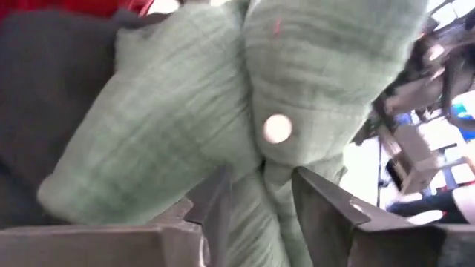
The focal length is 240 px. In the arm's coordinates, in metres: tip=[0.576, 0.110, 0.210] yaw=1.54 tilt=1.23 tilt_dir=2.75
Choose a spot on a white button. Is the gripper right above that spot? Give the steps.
White button: pixel (277, 127)
Spot straight below the gripper: (245, 186)
Gap right in the picture ≈ -0.007 m, ignoring height (the point only appears right of the landing spot because of the viewpoint)
Gap up in the picture ≈ 0.015 m
Picture right, in the arm's axes = (cos(yaw), sin(yaw)) = (cos(1.54), sin(1.54)) = (0.031, 1.000)
Picture up, in the arm's axes = (-sin(yaw), cos(yaw)) = (-1.000, 0.031)
Move = gap right × picture right + gap up × picture up = -0.007 × (0.031, 1.000) + 0.015 × (-1.000, 0.031) = (-0.015, -0.007) m
New position = tip + move = (0.576, 0.110) + (-0.015, -0.007) = (0.561, 0.103) m
Length of the move = √((-0.015)² + (-0.007)²) = 0.017 m
Lined up (within 0.02 m)? 0.017 < 0.02, so yes
